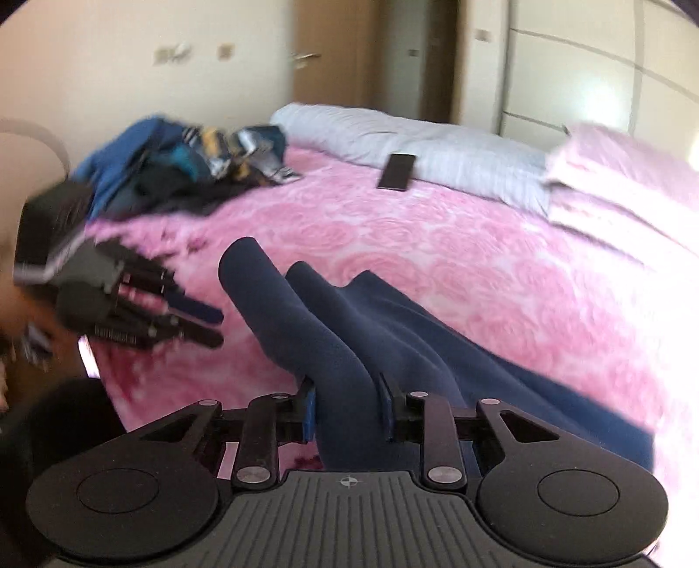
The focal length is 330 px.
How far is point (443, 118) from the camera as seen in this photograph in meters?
2.32

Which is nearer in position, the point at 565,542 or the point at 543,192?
the point at 565,542

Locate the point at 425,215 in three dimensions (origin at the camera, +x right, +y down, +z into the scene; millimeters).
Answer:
(121, -146, 513)

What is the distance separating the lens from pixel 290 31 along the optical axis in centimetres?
152.1

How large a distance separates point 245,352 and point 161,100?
171.5 centimetres

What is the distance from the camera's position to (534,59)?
1210 mm

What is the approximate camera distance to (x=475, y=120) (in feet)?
5.27

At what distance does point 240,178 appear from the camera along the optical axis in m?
0.61

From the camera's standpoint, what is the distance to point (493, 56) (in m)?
1.33

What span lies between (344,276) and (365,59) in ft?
7.64

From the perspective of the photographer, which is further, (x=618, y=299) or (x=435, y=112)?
(x=435, y=112)

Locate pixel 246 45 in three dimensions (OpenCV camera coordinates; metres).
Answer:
(-0.616, -1.521, 1.392)

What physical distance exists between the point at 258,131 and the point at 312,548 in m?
0.80

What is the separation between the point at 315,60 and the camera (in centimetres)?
164.8

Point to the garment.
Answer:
(345, 380)

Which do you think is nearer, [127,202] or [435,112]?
[127,202]

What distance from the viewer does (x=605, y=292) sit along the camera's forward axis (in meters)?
0.36

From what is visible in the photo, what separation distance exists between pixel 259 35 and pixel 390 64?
1365 millimetres
